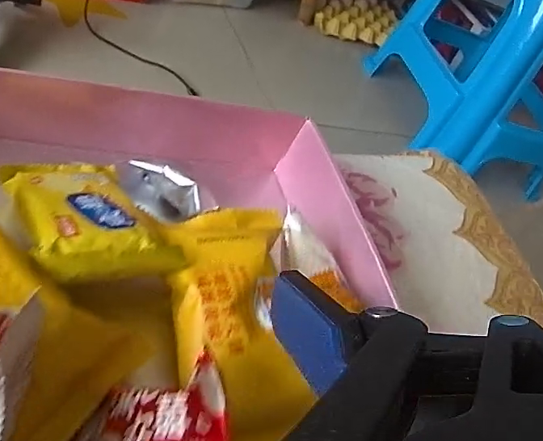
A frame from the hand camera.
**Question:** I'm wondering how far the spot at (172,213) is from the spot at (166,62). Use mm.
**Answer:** I'd say 746 millimetres.

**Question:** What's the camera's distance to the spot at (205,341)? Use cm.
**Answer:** The spot at (205,341) sits about 23.3 centimetres away.

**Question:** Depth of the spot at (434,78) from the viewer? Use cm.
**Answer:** Somewhere near 110.0 centimetres.

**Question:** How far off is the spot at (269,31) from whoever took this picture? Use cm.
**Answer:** I'd say 118.9 centimetres.

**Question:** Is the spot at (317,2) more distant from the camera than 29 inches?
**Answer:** yep

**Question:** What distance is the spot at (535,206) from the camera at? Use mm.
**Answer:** The camera is 1255 millimetres from the spot at (535,206).

